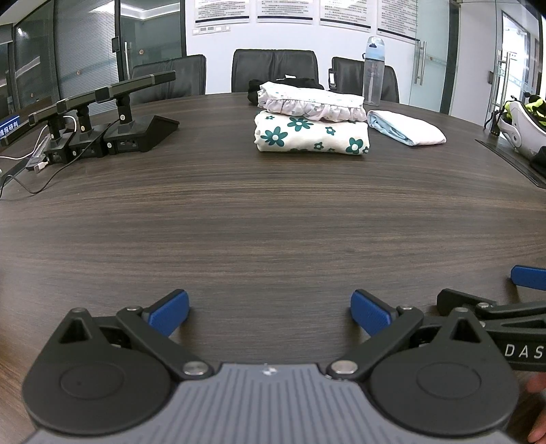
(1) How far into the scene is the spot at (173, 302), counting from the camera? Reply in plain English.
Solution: Somewhere near 117 mm.
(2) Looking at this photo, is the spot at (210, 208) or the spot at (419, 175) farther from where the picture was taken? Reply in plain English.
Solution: The spot at (419, 175) is the more distant one.
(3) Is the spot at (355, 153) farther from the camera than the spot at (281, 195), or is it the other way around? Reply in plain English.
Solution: The spot at (355, 153), it's more distant.
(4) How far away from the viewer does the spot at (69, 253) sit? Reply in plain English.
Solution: The camera is 185 mm from the spot at (69, 253).
